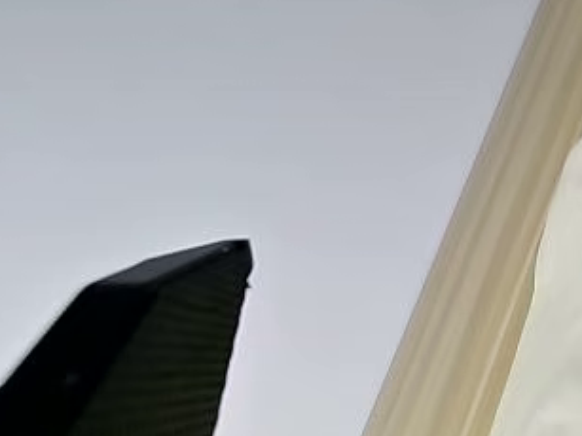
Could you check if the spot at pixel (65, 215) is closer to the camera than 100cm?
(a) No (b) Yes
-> (b)
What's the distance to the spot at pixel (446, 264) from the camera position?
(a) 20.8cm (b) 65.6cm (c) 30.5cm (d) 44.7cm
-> (b)
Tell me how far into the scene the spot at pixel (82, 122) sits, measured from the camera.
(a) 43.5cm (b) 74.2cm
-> (b)
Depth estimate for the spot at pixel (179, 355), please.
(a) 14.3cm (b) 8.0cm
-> (b)
